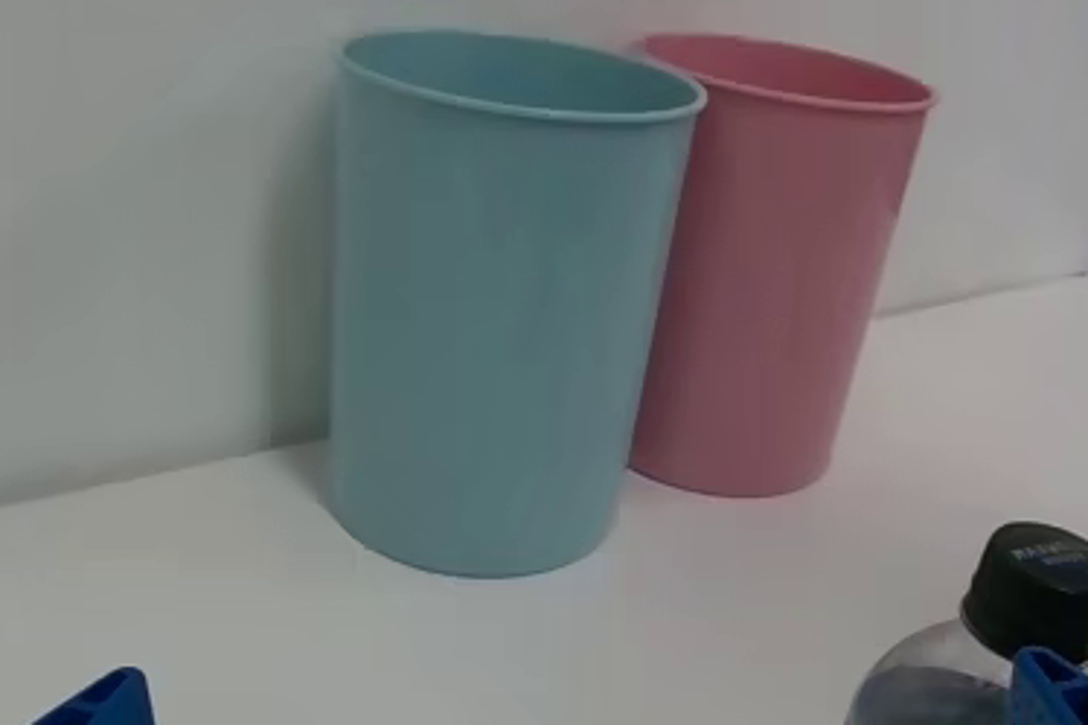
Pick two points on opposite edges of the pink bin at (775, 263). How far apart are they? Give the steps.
Physical size ≈ 26.6 cm
Edge pixels: (779, 497), (785, 46)
Apparent size = sqrt((785 - 779)^2 + (497 - 46)^2) = 451 px
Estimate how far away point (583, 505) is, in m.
0.543
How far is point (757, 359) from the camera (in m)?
0.592
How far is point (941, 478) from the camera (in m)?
0.686
